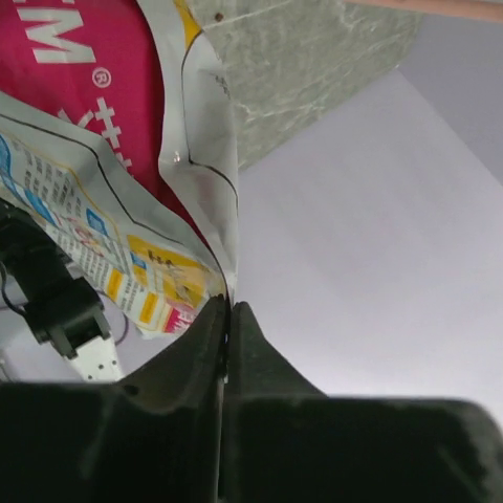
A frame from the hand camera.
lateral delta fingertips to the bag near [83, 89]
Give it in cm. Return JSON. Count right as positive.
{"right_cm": -5.1}
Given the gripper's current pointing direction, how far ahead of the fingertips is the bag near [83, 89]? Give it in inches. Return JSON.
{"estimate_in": 2.3}
